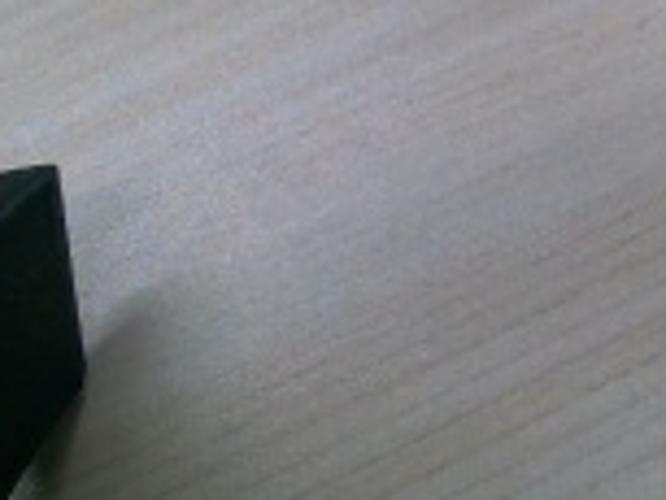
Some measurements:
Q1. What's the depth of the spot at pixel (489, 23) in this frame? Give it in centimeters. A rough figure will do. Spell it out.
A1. fifteen centimetres

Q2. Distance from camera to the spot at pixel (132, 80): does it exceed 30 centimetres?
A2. no

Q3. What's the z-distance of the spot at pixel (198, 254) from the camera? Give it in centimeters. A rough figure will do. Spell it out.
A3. fourteen centimetres

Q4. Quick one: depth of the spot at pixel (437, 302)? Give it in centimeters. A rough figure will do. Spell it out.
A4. fourteen centimetres

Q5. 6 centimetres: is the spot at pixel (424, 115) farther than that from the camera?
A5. yes

